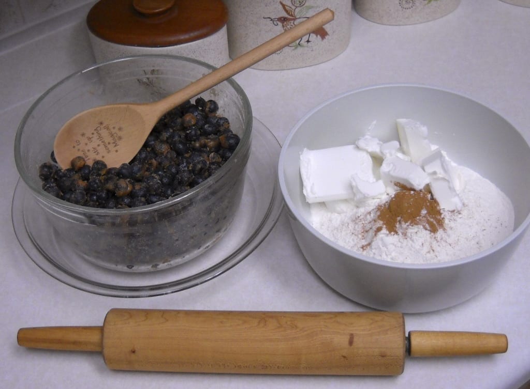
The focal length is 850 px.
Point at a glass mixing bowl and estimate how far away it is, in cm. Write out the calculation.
Location: (146, 222)
Edge pixels: (71, 74), (197, 254)
Size in pixels = sqrt((197 - 71)^2 + (254 - 74)^2) = 220 px
Real size: about 20.6 cm
Depth = focal length * real size / size in pixels = 850 * 20.6 / 220 = 79.6 cm
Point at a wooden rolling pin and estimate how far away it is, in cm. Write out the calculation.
Location: (258, 342)
Edge pixels: (17, 339), (506, 346)
Size in pixels = sqrt((506 - 17)^2 + (346 - 339)^2) = 489 px
Real size: about 41.3 cm
Depth = focal length * real size / size in pixels = 850 * 41.3 / 489 = 71.8 cm
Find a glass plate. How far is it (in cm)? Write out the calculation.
Location: (177, 276)
Edge pixels: (39, 265), (281, 206)
Size in pixels = sqrt((281 - 39)^2 + (265 - 206)^2) = 249 px
Real size: about 24.2 cm
Depth = focal length * real size / size in pixels = 850 * 24.2 / 249 = 82.6 cm
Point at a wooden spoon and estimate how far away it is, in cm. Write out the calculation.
Location: (155, 110)
Edge pixels: (56, 158), (333, 15)
Size in pixels = sqrt((333 - 56)^2 + (158 - 15)^2) = 312 px
Real size: about 30.5 cm
Depth = focal length * real size / size in pixels = 850 * 30.5 / 312 = 83.1 cm
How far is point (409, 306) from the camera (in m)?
0.746
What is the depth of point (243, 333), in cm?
72.0
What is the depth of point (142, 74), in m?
0.911
